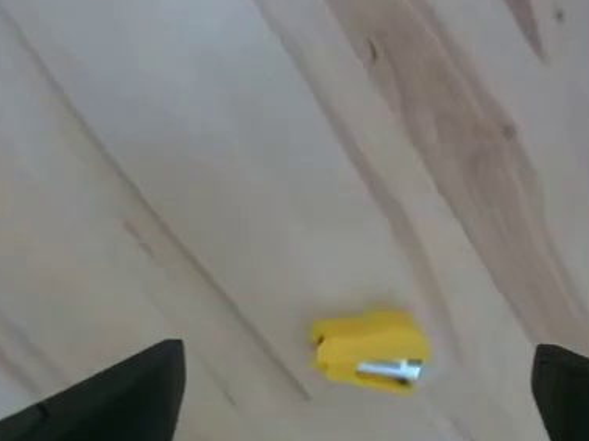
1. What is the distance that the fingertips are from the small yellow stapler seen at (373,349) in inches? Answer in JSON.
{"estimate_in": 2.2}
